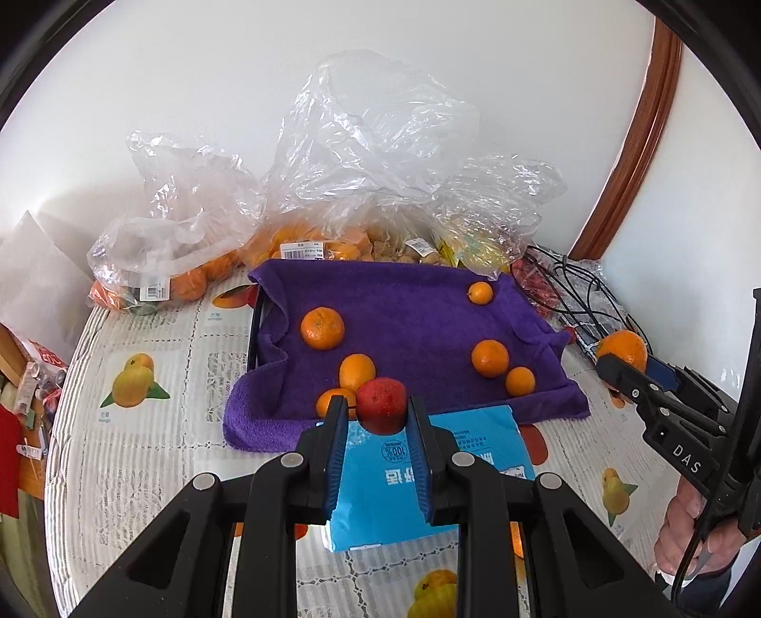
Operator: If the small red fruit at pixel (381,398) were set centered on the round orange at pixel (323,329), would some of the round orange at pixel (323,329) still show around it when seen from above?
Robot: yes
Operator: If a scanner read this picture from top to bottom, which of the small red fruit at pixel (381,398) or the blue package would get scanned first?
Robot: the small red fruit
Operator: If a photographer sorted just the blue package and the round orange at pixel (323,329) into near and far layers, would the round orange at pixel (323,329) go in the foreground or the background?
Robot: the background
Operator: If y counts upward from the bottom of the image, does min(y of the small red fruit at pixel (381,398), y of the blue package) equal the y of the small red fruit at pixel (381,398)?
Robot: no
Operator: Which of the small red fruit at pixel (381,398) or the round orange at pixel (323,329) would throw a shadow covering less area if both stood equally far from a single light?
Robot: the small red fruit
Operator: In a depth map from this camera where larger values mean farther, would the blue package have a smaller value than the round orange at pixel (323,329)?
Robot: yes
